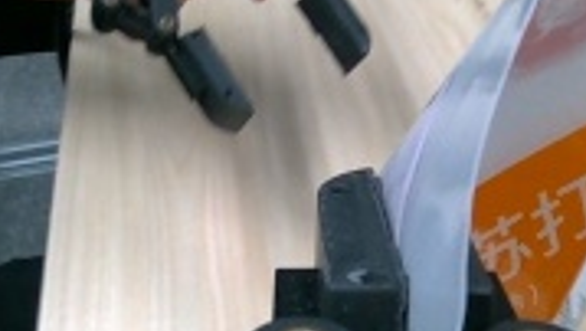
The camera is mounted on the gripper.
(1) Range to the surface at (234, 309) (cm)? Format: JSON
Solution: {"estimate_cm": 31.2}
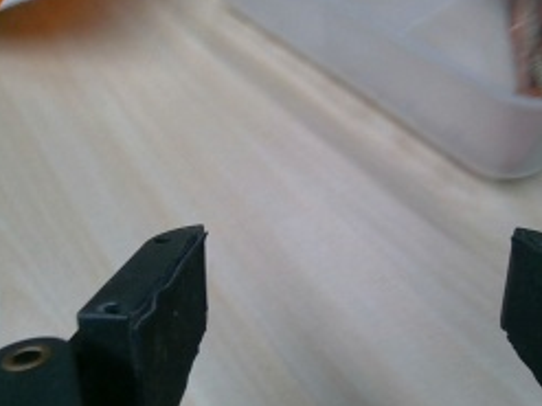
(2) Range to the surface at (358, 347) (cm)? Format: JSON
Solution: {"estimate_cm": 15.7}
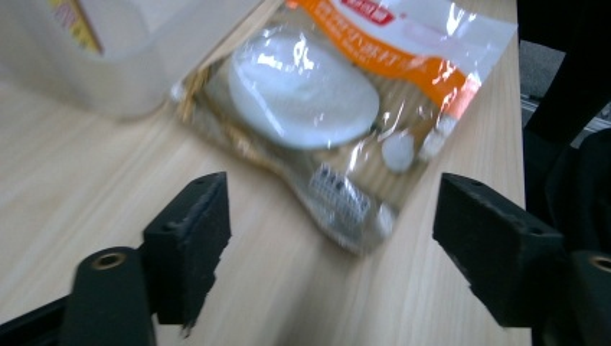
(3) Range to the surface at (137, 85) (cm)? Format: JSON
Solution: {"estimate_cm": 17.0}
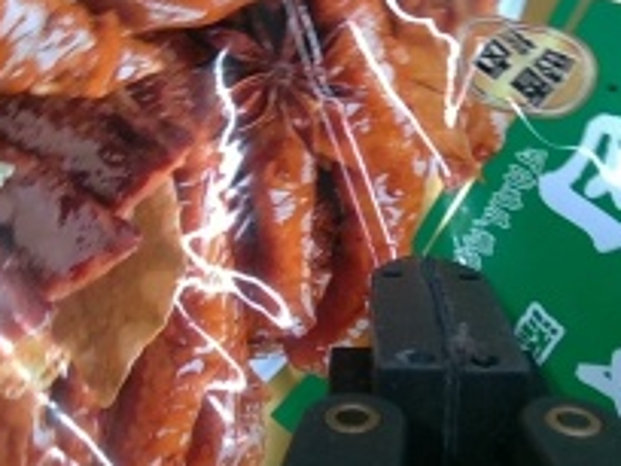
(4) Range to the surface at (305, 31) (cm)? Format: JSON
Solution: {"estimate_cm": 12.5}
